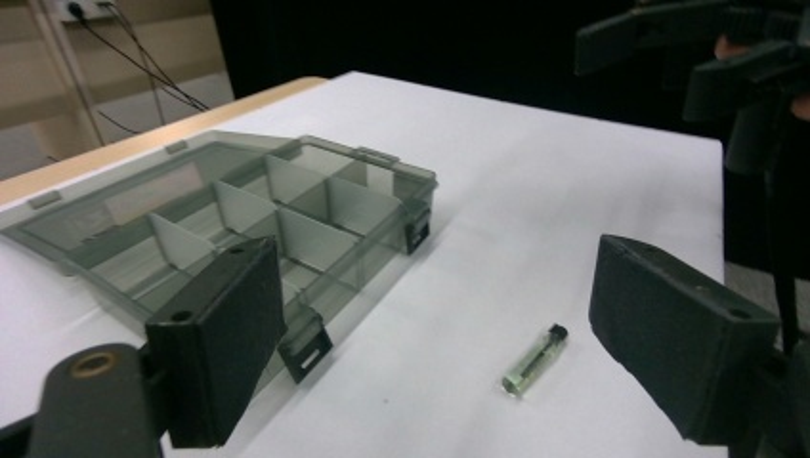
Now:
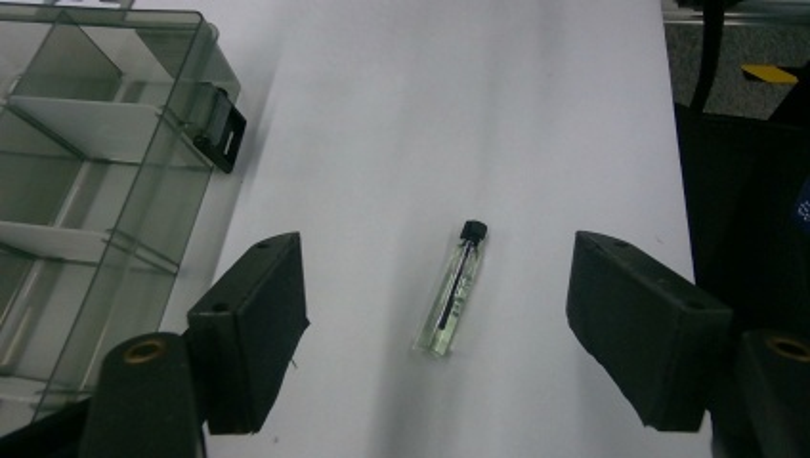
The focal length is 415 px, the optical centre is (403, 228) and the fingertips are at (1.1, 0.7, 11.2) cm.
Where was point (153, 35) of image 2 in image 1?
[400, 177]
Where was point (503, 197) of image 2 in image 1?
[583, 324]
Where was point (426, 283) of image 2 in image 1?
[517, 352]
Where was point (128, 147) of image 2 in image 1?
[364, 221]
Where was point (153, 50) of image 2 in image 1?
[394, 185]
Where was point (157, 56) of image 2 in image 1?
[394, 188]
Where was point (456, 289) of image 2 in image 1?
[537, 361]
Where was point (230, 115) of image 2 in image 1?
[425, 225]
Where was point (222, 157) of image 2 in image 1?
[412, 243]
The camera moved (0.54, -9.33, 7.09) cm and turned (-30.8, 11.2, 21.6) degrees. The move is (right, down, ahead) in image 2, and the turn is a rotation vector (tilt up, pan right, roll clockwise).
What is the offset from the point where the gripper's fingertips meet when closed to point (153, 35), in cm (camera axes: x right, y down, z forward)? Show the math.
Same point in image 1: (400, 177)
Lens distortion: small
Corrected for the turn = (400, 177) rotated by (30.8, -11.2, -21.6) degrees = (231, -69)
Shift in y = -69 - 35 = -104 px
Pixels from centre = -69 - 228 = -297 px
Depth = (focal length × move down - pixels from centre × move ahead) / shift = (415 × (-9.33) - (-297) × 7.09) / (-104) = (-3871.95 - (-2105.73)) / (-104) = -1766.22 / (-104) = 17.0 cm
Right of the camera ≈ -10.4 cm
Down from the camera ≈ -8.0 cm
From the fingertips = (right, down, depth) - fingertips = (-10.4, -8.0, 17.0) - (1.1, 0.7, 11.2) = (-11.5, -8.7, 5.8) cm
If I closed now, would that point be between the fingertips? no
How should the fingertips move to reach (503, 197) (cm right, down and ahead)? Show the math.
Same point in image 1: (583, 324)
Lens distortion: small
Corrected for the turn = (583, 324) rotated by (30.8, -11.2, -21.6) degrees = (480, 41)
Shift in y = 41 - 197 = -156 px
Pixels from centre = 41 - 228 = -187 px
Depth = (focal length × move down - pixels from centre × move ahead) / shift = (415 × (-9.33) - (-187) × 7.09) / (-156) = (-3871.95 - (-1325.83)) / (-156) = -2546.12 / (-156) = 16.3 cm
Right of the camera = (x - centre x) × depth / focal length = (503 - 403) × 16.3 / 415 = 3.9 cm
Down from the camera = (y - centre y) × depth / focal length = (197 - 228) × 16.3 / 415 = -1.2 cm
From the fingertips = (right, down, depth) - fingertips = (3.9, -1.2, 16.3) - (1.1, 0.7, 11.2) = (2.8, -1.9, 5.1) cm
If I closed now, would that point be between the fingertips? no
